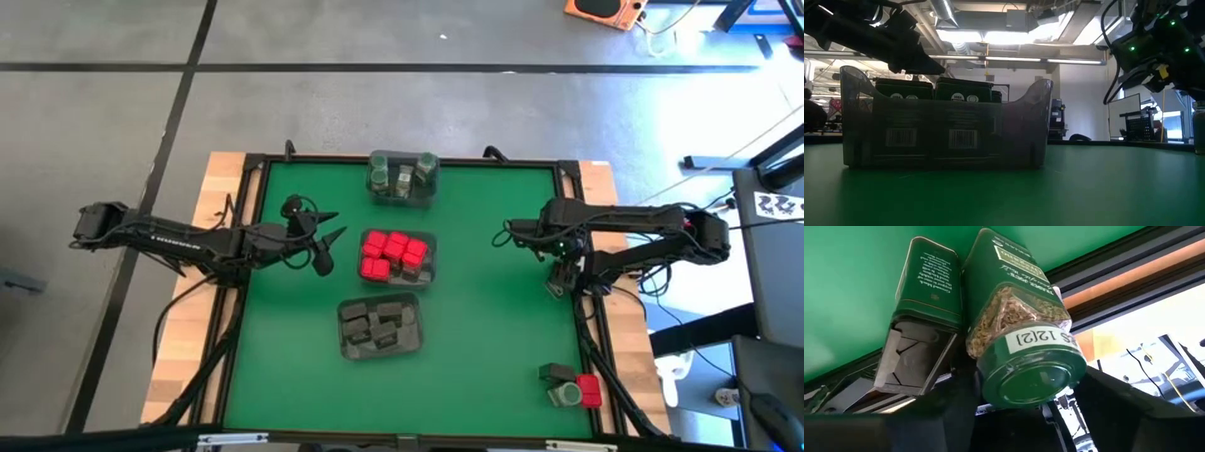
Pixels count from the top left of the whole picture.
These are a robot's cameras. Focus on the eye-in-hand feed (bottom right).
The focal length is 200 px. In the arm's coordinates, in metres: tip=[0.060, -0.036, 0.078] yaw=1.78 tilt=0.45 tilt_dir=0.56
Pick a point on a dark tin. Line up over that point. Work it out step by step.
Dark tin: pixel (923, 314)
Spot straight below the gripper: (997, 281)
Error right in the picture ≈ -0.047 m
Error up in the picture ≈ 0.031 m, after correcting for the viewing angle (in raw pixels, the point is below the landing spot)
Picture right, in the arm's axes = (cos(yaw), sin(yaw)) = (cos(1.78), sin(1.78)) = (-0.208, 0.978)
Picture up, in the arm's axes = (-sin(yaw), cos(yaw)) = (-0.978, -0.208)
Move = error right × picture right + error up × picture up = -0.047 × (-0.208, 0.978) + 0.031 × (-0.978, -0.208) = (-0.021, -0.052) m
Target = tip + move = (0.060, -0.036) + (-0.021, -0.052) = (0.039, -0.088) m
Distance to move = √((-0.021)² + (-0.052)²) = 0.056 m
Lined up before moving (within 0.02 m)? 0.056 ≥ 0.02, so no
